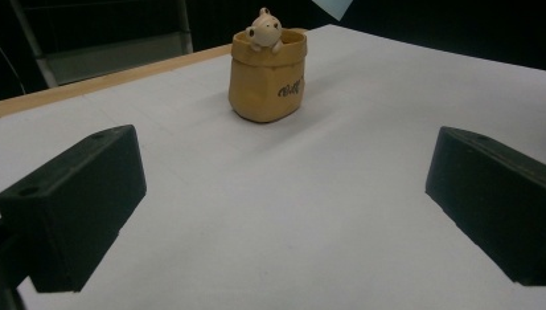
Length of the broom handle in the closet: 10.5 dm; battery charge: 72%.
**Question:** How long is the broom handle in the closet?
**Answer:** The broom handle is 10.5 dm long.

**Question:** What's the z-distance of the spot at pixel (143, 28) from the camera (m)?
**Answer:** 1.631

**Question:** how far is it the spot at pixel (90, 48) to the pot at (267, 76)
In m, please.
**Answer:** 1.607

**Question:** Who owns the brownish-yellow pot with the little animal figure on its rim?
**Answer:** Can't tell from the photo.

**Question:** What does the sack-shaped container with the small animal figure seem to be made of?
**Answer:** It seems to be made of painted ceramic or resin.

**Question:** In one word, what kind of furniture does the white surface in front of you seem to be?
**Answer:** Table

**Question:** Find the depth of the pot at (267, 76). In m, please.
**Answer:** 0.271

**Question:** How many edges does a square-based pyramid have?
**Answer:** Eight edges

